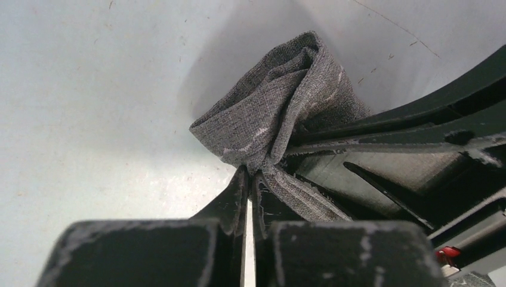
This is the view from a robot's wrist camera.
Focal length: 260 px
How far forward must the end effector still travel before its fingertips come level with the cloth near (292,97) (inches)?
0.5
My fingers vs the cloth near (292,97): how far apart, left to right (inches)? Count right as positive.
0.8
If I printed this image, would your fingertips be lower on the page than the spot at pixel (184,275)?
no
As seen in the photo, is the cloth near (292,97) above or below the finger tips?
above
